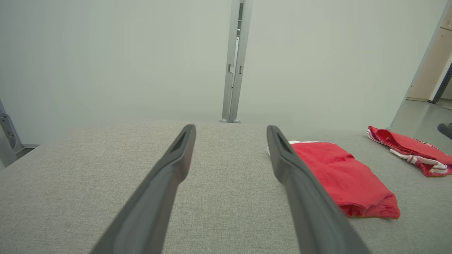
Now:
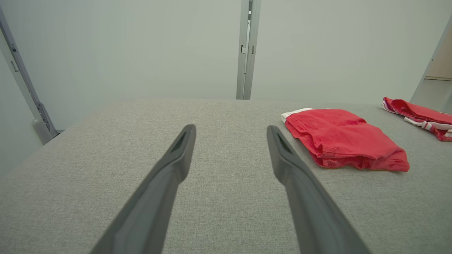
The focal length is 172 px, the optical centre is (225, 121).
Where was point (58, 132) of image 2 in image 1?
[25, 146]
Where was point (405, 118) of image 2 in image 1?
[390, 149]
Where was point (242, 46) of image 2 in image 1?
[229, 65]
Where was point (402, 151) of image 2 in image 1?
[392, 195]
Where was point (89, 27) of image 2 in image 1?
[67, 37]
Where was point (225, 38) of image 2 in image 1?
[212, 57]
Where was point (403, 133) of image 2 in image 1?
[390, 167]
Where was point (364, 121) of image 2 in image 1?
[352, 157]
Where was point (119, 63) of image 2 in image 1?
[97, 76]
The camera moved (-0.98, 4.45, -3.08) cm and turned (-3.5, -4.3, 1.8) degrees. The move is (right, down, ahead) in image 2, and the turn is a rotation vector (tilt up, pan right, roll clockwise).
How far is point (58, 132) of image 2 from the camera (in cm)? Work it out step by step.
In image 1: (25, 146)
Lens distortion: too large to triangulate
Depth by eye ≈ 91.8 cm
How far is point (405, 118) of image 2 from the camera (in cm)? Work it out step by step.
In image 1: (390, 149)
Lens distortion: too large to triangulate
Depth by eye ≈ 44.6 cm
